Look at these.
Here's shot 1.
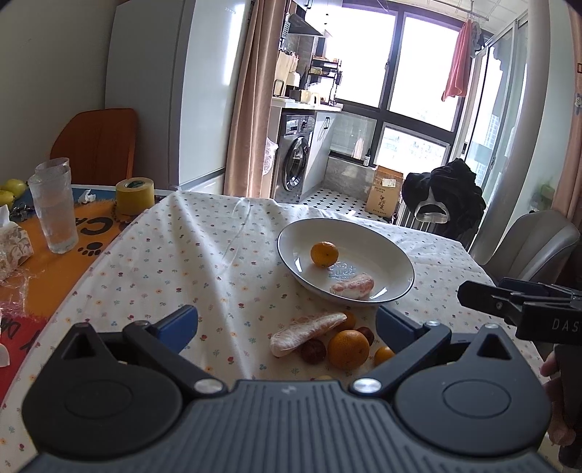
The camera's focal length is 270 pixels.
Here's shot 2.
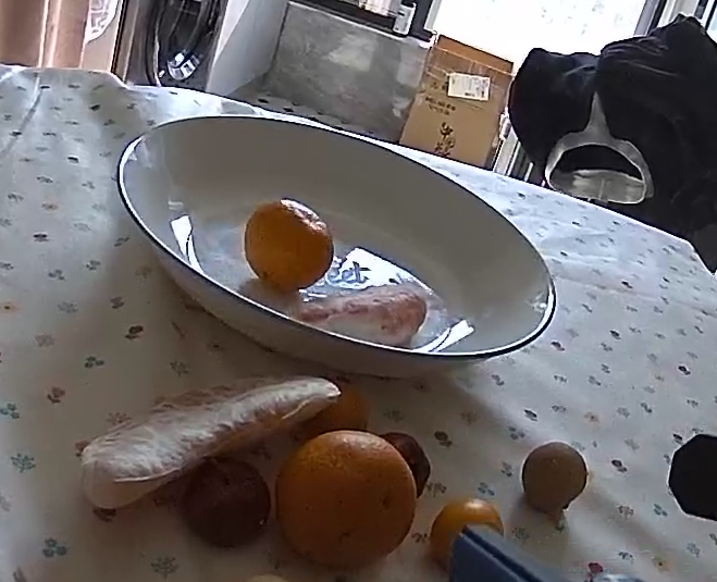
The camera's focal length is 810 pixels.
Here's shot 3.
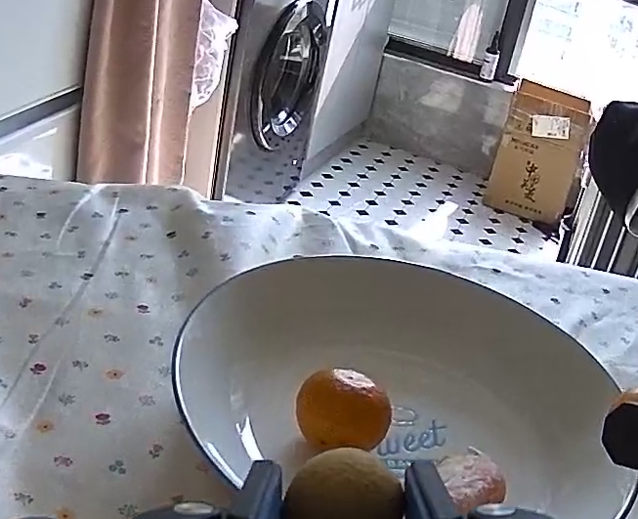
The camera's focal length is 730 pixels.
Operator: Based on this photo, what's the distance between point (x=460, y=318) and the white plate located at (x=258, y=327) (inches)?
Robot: Approximately 4.4 in.
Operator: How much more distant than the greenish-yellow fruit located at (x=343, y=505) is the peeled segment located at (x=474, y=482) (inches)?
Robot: Approximately 5.5 in.
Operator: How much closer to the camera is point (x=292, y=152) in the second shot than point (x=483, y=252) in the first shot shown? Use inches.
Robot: 28.5 in.
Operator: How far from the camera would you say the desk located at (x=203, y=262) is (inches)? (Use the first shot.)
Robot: Approximately 13.8 in.
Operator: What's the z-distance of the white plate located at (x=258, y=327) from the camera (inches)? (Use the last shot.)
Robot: Approximately 13.5 in.
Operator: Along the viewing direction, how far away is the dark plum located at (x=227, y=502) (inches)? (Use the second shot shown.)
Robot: Approximately 9.1 in.
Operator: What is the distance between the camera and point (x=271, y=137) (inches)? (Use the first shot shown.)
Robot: Approximately 63.3 in.
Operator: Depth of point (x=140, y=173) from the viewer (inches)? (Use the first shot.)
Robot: Approximately 38.9 in.
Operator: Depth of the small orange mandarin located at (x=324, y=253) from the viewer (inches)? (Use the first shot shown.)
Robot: Approximately 15.0 in.
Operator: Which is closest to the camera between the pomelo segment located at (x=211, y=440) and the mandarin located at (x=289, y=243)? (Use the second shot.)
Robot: The pomelo segment.
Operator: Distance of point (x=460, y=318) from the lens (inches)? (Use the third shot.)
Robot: Approximately 15.0 in.
